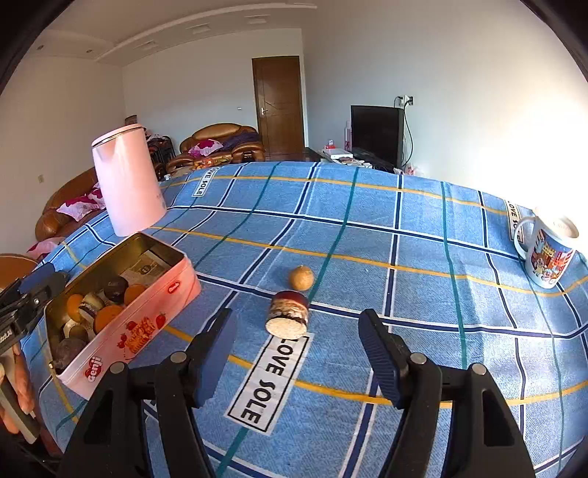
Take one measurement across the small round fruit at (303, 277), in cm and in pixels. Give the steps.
Real span ≈ 2.5 cm
Opposite edges: (289, 277), (314, 277)
Apparent span = 314 − 289 = 25 px
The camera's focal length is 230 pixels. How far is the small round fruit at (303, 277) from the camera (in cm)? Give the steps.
Depth = focal length × real span / apparent span = 230 × 2.5 / 25 = 23.0 cm
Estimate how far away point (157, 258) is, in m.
0.282
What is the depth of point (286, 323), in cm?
17.0
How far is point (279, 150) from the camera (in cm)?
409.2
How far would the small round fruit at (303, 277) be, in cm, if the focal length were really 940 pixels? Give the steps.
Depth = focal length × real span / apparent span = 940 × 2.5 / 25 = 94.0 cm
